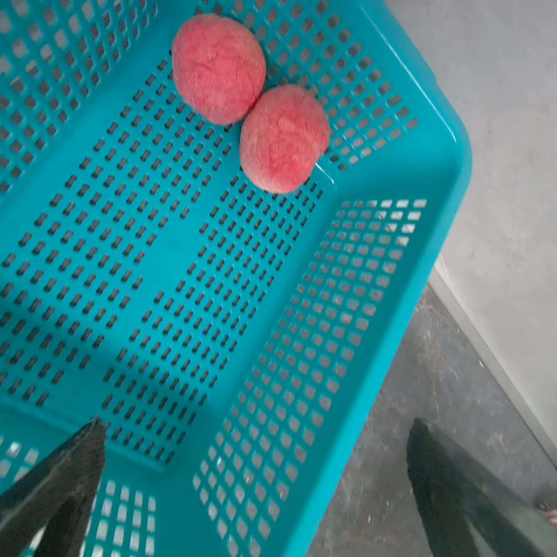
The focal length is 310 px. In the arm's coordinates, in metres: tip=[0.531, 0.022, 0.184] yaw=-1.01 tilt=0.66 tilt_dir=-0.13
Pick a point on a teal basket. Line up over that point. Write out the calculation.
Teal basket: at (390, 298)
Where the gripper would land: (165, 344)
Offset right in the picture ≈ 0.125 m
Offset up in the picture ≈ 0.034 m
Picture right, in the arm's axes = (cos(yaw), sin(yaw)) = (cos(-1.01), sin(-1.01)) = (0.532, -0.847)
Picture up, in the arm's axes = (-sin(yaw), cos(yaw)) = (0.847, 0.532)
Move = offset right × picture right + offset up × picture up = 0.125 × (0.532, -0.847) + 0.034 × (0.847, 0.532) = (0.095, -0.088) m
Target = tip + move = (0.531, 0.022) + (0.095, -0.088) = (0.626, -0.066) m
Distance to move = √(0.095² + (-0.088)²) = 0.129 m
Lined up before the move (within 0.02 m)? 0.129 ≥ 0.02, so no
